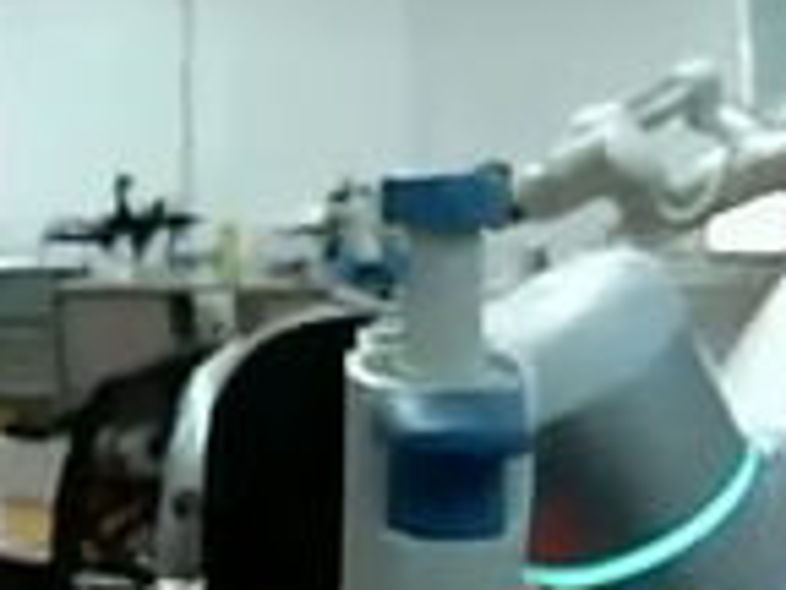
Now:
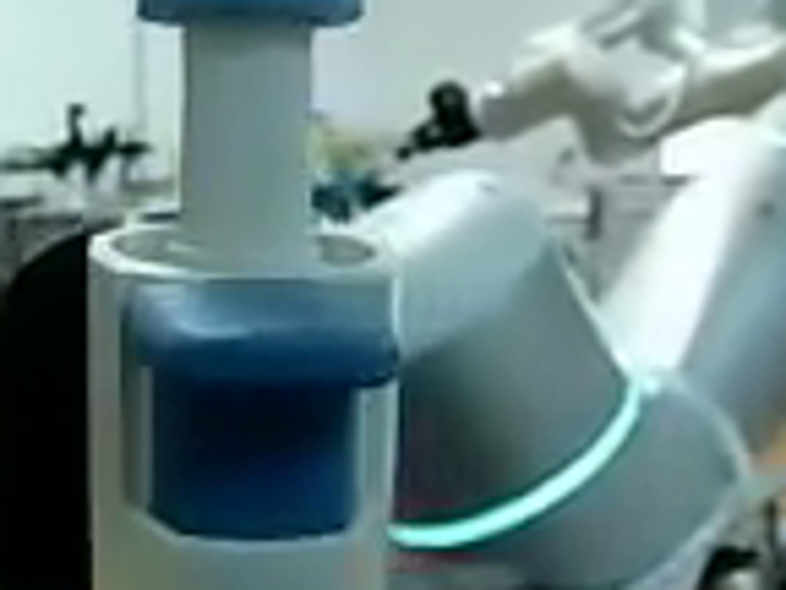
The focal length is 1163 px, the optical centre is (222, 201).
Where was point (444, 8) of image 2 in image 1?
[486, 80]
